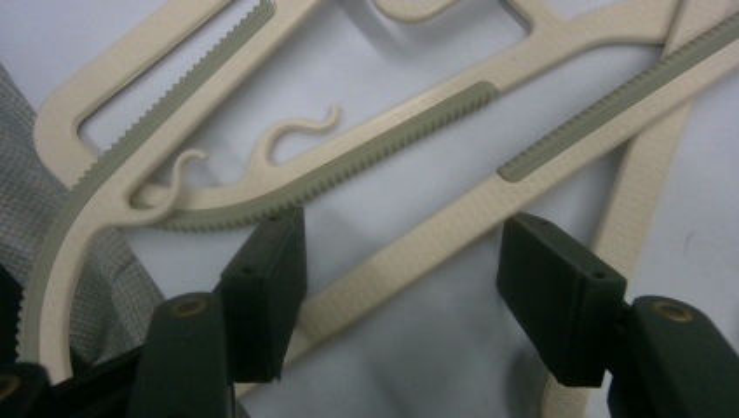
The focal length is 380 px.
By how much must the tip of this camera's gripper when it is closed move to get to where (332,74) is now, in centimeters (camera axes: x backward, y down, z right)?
(0.0, -4.7, -2.0)

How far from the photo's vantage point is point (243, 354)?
0.215 ft

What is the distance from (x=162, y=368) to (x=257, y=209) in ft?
0.198

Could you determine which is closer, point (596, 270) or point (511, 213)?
point (596, 270)

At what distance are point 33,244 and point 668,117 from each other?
0.245 metres

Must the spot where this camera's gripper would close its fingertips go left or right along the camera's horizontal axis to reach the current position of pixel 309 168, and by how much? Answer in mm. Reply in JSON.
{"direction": "left", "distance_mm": 26}

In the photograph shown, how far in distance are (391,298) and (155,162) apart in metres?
0.077

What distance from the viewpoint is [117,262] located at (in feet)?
0.486

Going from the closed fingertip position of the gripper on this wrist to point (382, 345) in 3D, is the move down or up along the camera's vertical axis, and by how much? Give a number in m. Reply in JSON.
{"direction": "down", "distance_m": 0.032}

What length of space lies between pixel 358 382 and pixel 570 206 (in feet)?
0.240

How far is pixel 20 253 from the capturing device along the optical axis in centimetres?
16.5

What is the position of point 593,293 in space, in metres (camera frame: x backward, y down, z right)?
(-0.062, 0.014, 0.037)

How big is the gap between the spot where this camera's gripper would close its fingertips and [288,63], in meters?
0.060

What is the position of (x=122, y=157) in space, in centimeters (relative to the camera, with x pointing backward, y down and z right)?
(-10.6, -1.4, -6.9)

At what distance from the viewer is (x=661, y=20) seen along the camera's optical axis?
111 millimetres

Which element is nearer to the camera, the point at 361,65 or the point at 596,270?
the point at 596,270

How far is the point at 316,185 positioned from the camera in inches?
4.22

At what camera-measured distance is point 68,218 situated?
91mm

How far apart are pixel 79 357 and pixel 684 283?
23.7 cm

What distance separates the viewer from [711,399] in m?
0.045

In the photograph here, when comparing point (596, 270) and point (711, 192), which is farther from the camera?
point (711, 192)

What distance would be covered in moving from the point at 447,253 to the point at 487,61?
5.7 cm

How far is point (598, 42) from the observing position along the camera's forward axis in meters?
0.111

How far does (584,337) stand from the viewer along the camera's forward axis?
2.50 inches

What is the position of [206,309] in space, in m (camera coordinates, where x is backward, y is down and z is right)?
(-0.061, 0.016, -0.026)
